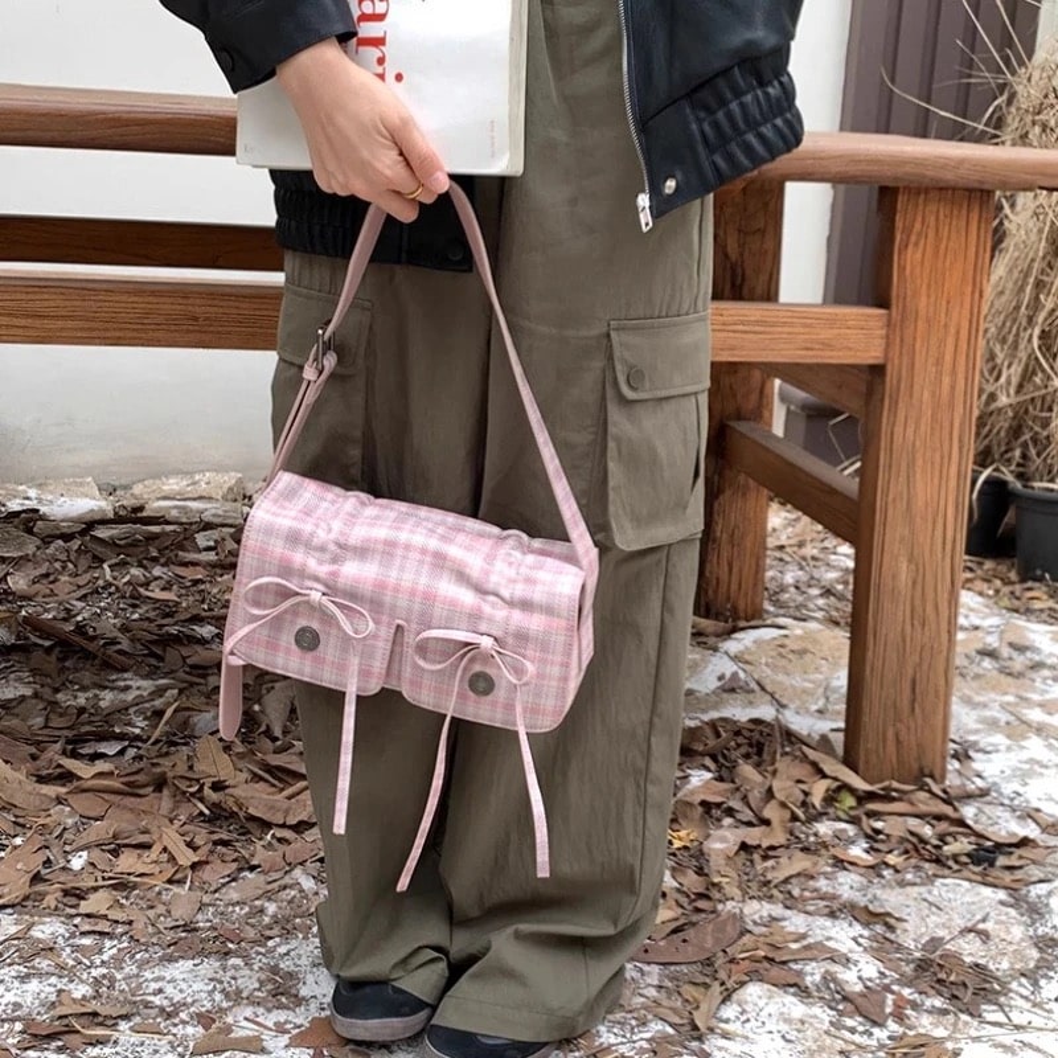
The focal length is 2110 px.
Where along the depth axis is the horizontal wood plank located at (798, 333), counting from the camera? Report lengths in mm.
I'd estimate 2147 mm.
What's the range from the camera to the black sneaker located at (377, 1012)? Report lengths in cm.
The depth is 174.8 cm.
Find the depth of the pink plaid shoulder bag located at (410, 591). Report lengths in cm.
About 160.7 cm from the camera.
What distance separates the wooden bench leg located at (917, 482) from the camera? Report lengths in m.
Estimated at 2.205 m.
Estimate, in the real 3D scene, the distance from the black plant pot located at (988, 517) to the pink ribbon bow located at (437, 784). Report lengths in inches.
approx 69.3 in
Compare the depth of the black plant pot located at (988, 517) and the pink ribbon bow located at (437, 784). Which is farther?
The farther one is the black plant pot.
